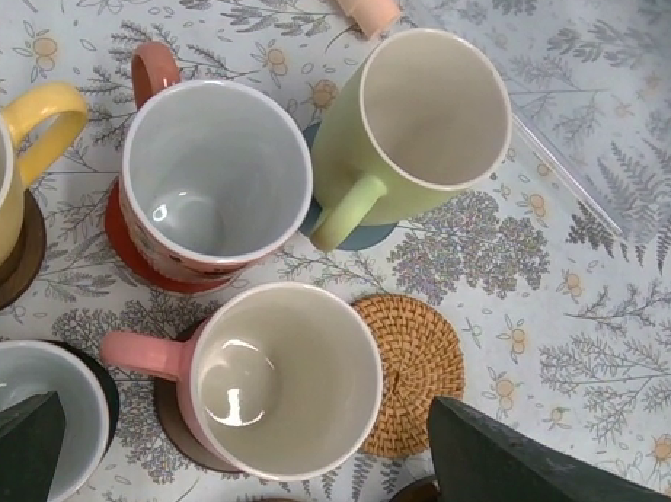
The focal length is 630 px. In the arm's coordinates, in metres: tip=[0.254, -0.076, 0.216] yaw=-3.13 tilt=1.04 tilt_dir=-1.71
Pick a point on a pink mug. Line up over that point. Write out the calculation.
Pink mug: at (277, 367)
Going straight down, the gripper lands at: (152, 419)
Error right in the picture ≈ 0.068 m
Error up in the picture ≈ 0.029 m
Picture right, in the arm's axes = (cos(yaw), sin(yaw)) = (cos(-3.13), sin(-3.13)) = (-1.000, -0.012)
Picture up, in the arm's axes = (-sin(yaw), cos(yaw)) = (0.012, -1.000)
Move = error right × picture right + error up × picture up = 0.068 × (-1.000, -0.012) + 0.029 × (0.012, -1.000) = (-0.068, -0.030) m
Target = tip + move = (0.254, -0.076) + (-0.068, -0.030) = (0.186, -0.106) m
Distance to move = √((-0.068)² + (-0.030)²) = 0.074 m
Lined up before the move (within 0.02 m)? 0.074 ≥ 0.02, so no
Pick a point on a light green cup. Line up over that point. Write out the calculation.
Light green cup: at (414, 134)
Going straight down, the gripper lands at: (152, 419)
Error right in the picture ≈ 0.144 m
Error up in the picture ≈ 0.165 m
Picture right, in the arm's axes = (cos(yaw), sin(yaw)) = (cos(-3.13), sin(-3.13)) = (-1.000, -0.012)
Picture up, in the arm's axes = (-sin(yaw), cos(yaw)) = (0.012, -1.000)
Move = error right × picture right + error up × picture up = 0.144 × (-1.000, -0.012) + 0.165 × (0.012, -1.000) = (-0.142, -0.167) m
Target = tip + move = (0.254, -0.076) + (-0.142, -0.167) = (0.112, -0.243) m
Distance to move = √((-0.142)² + (-0.167)²) = 0.219 m
Lined up before the move (within 0.02 m)? 0.219 ≥ 0.02, so no
